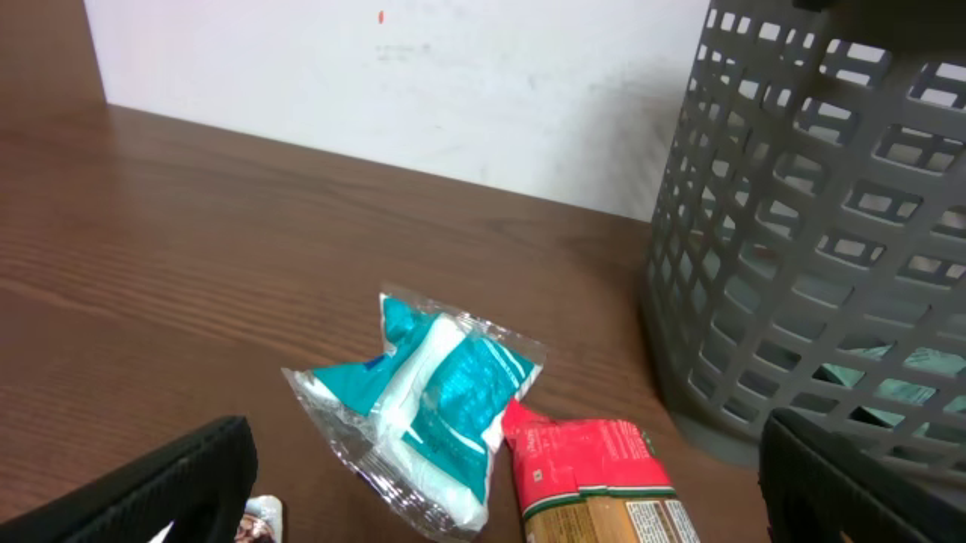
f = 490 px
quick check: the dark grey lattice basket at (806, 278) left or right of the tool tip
right
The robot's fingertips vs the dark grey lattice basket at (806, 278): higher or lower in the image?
lower
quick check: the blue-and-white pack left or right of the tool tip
left
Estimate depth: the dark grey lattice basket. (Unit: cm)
22.3
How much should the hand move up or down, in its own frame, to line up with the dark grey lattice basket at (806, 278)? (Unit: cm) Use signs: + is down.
2.8
